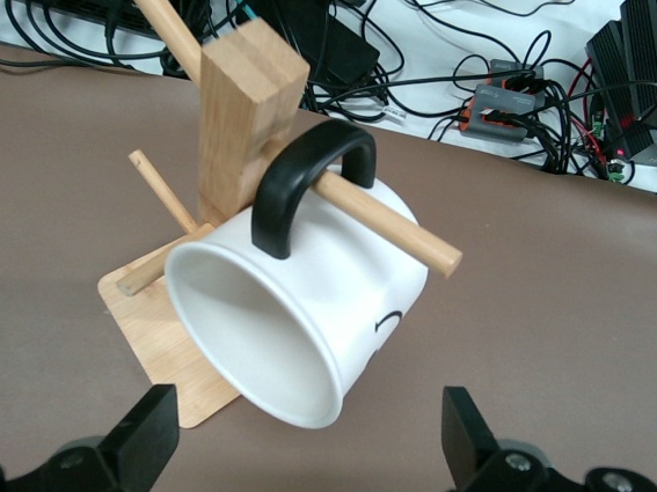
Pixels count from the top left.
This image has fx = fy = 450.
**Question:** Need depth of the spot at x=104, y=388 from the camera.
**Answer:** 15.7 in

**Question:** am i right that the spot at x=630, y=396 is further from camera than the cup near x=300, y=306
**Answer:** yes

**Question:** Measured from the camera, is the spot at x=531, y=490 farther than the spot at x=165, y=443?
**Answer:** no

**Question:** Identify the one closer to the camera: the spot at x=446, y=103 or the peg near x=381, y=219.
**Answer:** the peg near x=381, y=219

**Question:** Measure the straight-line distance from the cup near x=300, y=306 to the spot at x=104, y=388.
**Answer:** 12.6 in

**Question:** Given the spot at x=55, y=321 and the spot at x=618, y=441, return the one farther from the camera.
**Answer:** the spot at x=618, y=441

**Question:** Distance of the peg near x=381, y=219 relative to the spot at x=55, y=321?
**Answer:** 14.9 in

